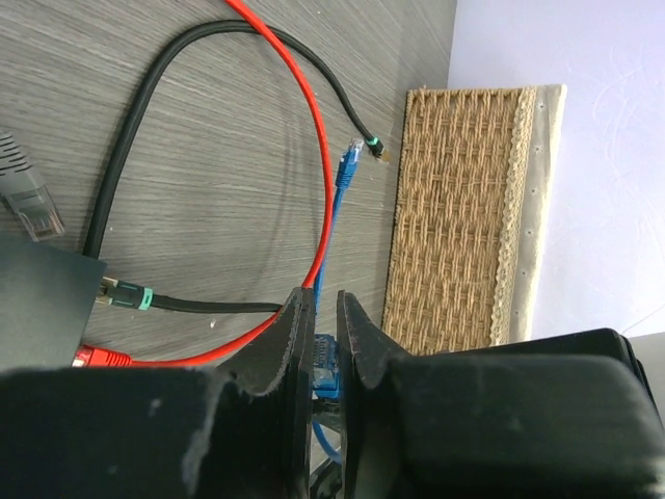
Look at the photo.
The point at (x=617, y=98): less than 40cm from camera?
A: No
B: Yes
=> A
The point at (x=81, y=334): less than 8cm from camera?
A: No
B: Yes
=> A
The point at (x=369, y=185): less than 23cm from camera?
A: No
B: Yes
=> A
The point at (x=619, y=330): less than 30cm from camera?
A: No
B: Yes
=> A
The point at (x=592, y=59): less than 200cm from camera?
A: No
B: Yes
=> B
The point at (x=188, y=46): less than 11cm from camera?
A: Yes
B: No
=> B
